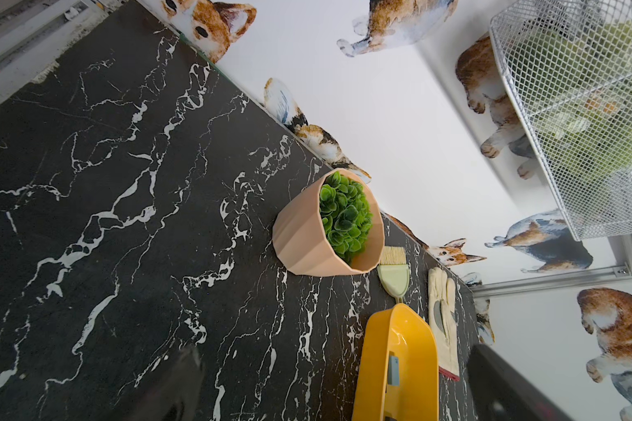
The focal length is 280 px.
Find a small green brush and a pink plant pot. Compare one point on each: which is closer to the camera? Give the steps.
Small green brush: at (393, 268), depth ≈ 61.1 cm
Pink plant pot: at (305, 253), depth ≈ 34.9 cm
Depths: 34.9 < 61.1
Closer: pink plant pot
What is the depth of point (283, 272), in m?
0.41
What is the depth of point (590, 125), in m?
0.31
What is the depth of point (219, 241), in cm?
35.1
